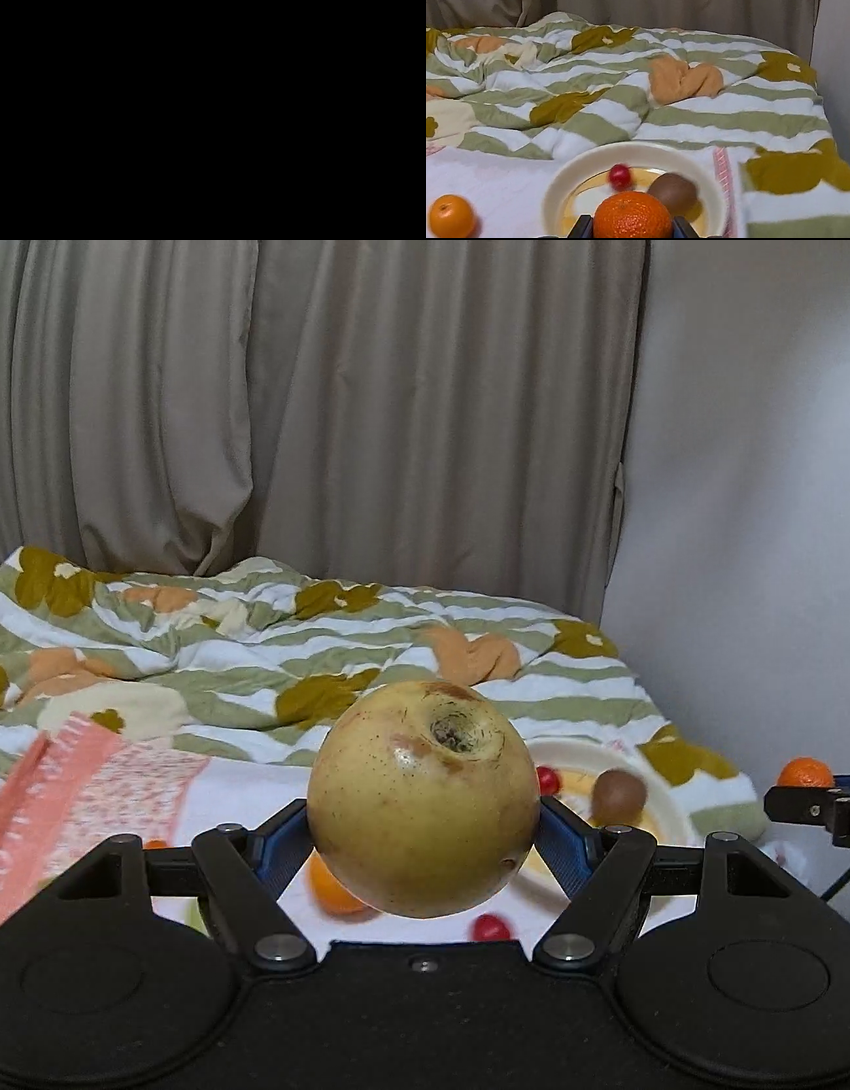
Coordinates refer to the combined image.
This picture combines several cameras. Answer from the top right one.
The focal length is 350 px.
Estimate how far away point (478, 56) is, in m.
1.130
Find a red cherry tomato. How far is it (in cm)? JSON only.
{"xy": [619, 174], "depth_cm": 40.5}
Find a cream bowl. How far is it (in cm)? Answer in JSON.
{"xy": [555, 196], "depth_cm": 38.7}
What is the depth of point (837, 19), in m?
0.974
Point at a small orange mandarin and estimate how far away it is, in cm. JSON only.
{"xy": [632, 231], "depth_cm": 12.4}
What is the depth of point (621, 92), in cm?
86.3
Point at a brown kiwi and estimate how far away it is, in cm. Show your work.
Position in the image: (671, 192)
Endpoints: (659, 176), (692, 208)
Size in the image = sqrt((692 - 659)**2 + (208 - 176)**2) = 46 px
Physical size ~ 4.9 cm
Distance from the camera = focal length * physical size / size in the image = 350 * 4.9 / 46 = 37.3 cm
